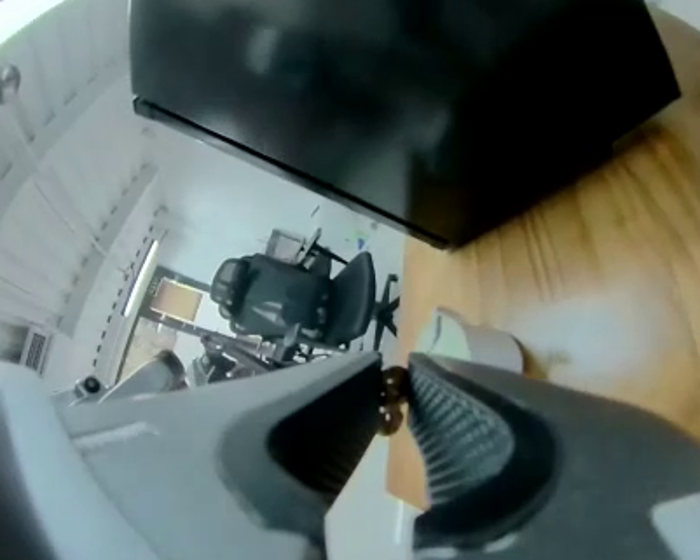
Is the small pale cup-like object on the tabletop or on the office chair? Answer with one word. Tabletop
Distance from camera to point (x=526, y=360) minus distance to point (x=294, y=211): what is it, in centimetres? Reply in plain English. My estimate is -324.6 cm.
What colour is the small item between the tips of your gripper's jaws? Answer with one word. Brown
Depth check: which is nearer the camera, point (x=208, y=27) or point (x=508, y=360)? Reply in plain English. Should be point (x=208, y=27).
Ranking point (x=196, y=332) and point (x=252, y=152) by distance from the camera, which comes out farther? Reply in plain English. Point (x=196, y=332) is the farther one.
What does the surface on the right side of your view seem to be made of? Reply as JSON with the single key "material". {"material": "wood"}
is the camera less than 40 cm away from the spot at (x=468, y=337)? yes
